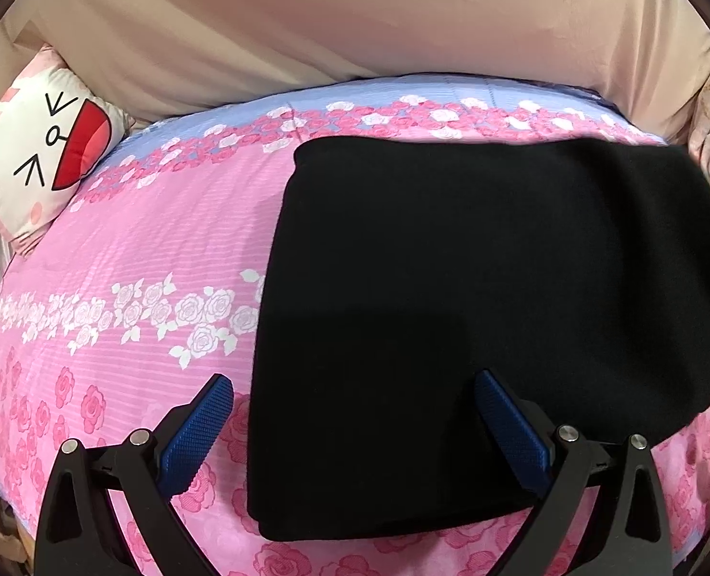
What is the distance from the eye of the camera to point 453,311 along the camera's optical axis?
12.3 cm

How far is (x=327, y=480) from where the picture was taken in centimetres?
9.6

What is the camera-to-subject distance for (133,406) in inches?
5.79

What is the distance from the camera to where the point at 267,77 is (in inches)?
15.01

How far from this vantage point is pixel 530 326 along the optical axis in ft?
0.39

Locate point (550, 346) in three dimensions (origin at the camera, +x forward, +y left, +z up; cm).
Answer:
(11.5, -9.2, -2.7)

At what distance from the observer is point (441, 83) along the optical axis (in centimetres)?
37.7

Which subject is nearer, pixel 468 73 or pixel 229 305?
pixel 229 305

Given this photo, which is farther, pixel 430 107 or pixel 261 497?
pixel 430 107

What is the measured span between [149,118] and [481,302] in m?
0.68

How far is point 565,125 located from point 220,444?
1.779 ft

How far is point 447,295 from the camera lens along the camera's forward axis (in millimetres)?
126

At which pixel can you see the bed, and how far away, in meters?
(127, 244), 0.242 meters

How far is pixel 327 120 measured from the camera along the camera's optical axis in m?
0.34

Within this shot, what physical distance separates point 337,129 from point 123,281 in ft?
0.94

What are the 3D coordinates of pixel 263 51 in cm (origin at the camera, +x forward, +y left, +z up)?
(32.9, 13.9, 36.6)

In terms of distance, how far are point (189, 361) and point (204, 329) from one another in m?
0.03

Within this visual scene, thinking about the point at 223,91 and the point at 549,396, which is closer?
the point at 549,396
